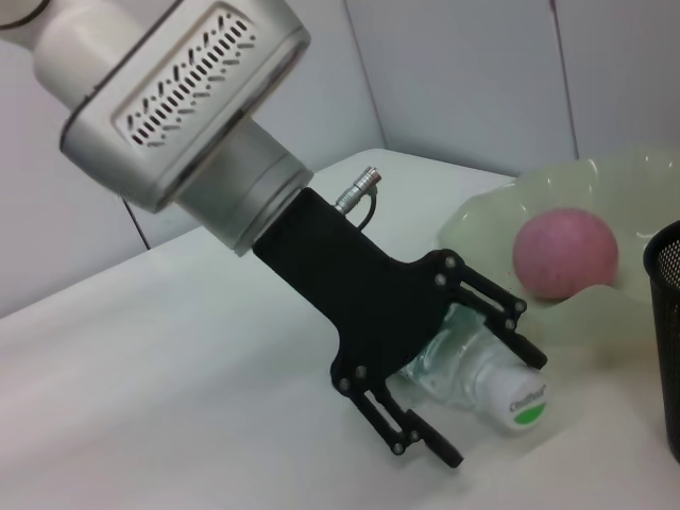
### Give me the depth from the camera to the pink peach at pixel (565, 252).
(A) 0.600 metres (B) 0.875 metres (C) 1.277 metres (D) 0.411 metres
(D) 0.411 metres

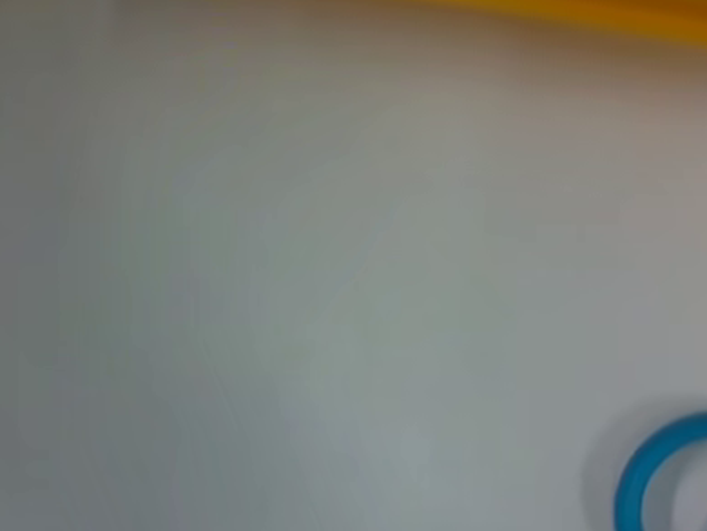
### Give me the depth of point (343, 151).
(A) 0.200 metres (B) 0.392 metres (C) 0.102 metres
(A) 0.200 metres

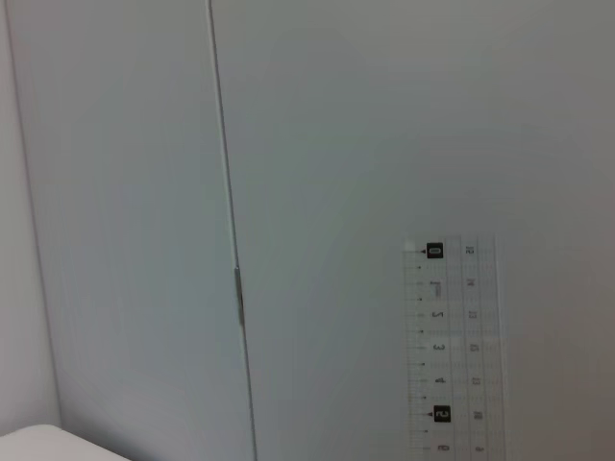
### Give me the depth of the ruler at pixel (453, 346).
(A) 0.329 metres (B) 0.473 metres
(A) 0.329 metres

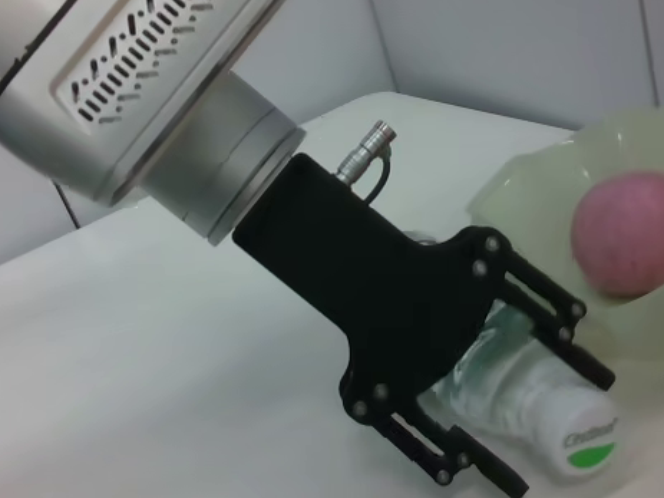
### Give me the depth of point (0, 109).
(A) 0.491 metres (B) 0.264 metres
(B) 0.264 metres

